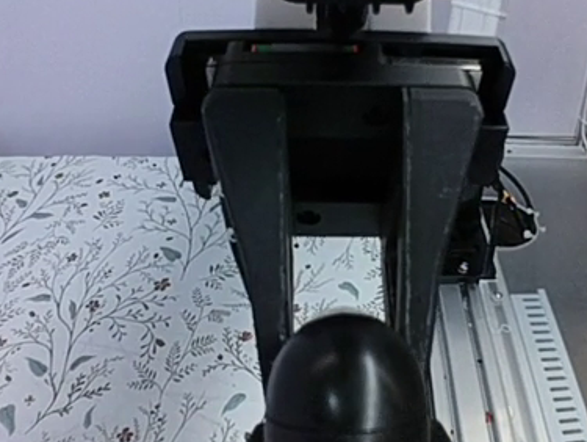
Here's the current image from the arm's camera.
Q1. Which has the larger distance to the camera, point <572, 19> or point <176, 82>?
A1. point <572, 19>

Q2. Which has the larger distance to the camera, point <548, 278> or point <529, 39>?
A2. point <529, 39>

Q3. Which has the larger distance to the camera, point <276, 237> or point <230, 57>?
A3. point <230, 57>

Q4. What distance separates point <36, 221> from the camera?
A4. 0.639 m

